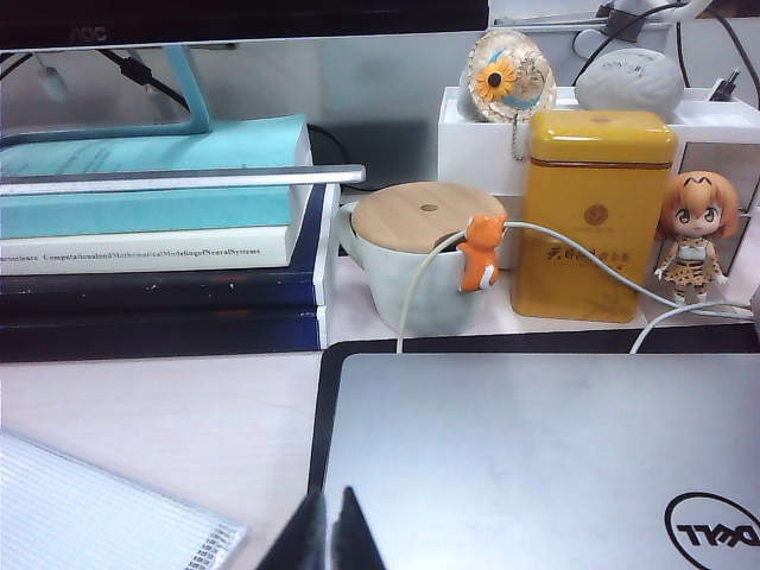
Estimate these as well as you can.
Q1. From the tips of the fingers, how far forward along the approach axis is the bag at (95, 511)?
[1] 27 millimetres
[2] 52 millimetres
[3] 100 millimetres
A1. 3

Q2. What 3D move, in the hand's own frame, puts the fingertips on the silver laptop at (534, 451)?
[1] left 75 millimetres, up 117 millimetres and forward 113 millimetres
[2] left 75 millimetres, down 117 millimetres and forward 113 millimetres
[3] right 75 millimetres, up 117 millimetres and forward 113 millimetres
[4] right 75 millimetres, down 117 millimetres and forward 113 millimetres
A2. 4

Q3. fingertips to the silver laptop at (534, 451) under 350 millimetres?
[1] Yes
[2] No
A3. 1

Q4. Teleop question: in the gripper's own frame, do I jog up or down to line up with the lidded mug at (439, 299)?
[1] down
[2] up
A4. 1

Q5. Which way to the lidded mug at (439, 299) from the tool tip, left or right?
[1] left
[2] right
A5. 2

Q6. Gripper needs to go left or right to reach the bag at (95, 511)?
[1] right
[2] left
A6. 2

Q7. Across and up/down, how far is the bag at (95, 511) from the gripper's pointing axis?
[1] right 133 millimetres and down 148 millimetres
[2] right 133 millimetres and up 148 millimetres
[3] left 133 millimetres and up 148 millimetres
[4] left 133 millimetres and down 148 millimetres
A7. 4

